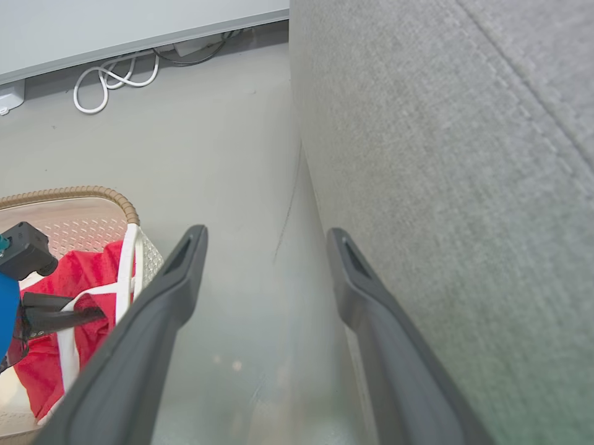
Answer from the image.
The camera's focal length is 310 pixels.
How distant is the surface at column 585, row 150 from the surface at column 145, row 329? 117 mm.
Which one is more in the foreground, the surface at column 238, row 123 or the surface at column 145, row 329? The surface at column 145, row 329.
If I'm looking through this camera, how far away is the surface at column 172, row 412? 337 mm.
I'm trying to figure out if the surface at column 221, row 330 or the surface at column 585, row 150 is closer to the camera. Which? The surface at column 585, row 150.
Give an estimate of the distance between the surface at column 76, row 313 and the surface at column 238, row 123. 413 mm.
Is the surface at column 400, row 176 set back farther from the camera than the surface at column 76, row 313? No.
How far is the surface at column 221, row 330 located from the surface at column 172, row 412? 105 mm.
